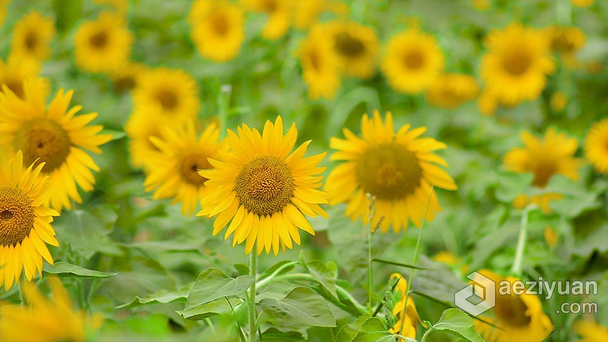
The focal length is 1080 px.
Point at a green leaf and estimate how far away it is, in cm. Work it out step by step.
Location: (300, 308)
Edge pixels: (259, 302), (333, 315)
Size in pixels = √((333 - 259)² + (315 - 302)²) = 75 px
Real size ≈ 8.7 cm
Depth = focal length · real size / size in pixels = 1080 · 8.7 / 75 = 125.3 cm
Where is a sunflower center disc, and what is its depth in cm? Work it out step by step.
Location: (388, 171)
Edge pixels: (356, 168), (422, 175)
Size in pixels = √((422 - 356)² + (175 - 168)²) = 66 px
Real size ≈ 9.3 cm
Depth = focal length · real size / size in pixels = 1080 · 9.3 / 66 = 152.2 cm
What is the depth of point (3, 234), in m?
1.232
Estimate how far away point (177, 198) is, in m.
1.537
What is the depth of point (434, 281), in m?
1.486
